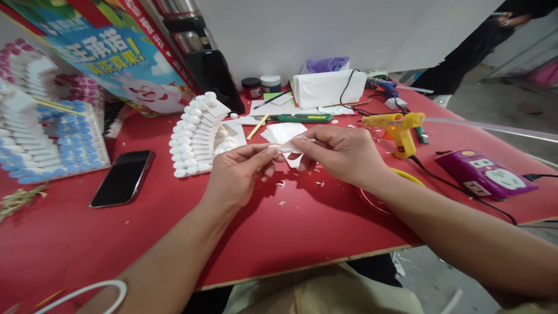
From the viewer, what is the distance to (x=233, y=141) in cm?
30.1

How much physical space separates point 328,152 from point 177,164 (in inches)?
10.60

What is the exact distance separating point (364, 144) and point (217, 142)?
0.944ft

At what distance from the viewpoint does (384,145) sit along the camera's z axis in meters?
0.289

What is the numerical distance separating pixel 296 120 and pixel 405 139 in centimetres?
22.0

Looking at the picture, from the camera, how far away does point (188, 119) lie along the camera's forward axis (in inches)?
10.38

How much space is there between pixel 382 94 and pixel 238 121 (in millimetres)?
424

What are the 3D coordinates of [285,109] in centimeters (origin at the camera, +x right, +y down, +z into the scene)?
(2.1, -17.1, 36.5)

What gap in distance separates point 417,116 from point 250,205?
12.92 inches

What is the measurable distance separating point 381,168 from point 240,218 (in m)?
0.215

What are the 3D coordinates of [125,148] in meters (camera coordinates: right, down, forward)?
(-0.370, -0.028, 0.329)

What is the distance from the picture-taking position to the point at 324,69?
37.3cm

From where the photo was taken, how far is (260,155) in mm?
171

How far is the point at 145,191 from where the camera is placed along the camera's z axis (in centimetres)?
25.6

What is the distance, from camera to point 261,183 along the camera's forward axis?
251 millimetres

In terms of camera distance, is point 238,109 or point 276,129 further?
point 238,109

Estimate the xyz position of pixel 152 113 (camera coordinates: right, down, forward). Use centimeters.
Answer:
(-34.3, -15.7, 36.9)

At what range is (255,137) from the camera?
32.6 centimetres

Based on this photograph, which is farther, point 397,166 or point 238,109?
point 238,109

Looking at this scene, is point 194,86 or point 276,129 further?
point 194,86

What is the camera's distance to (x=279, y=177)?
256 millimetres
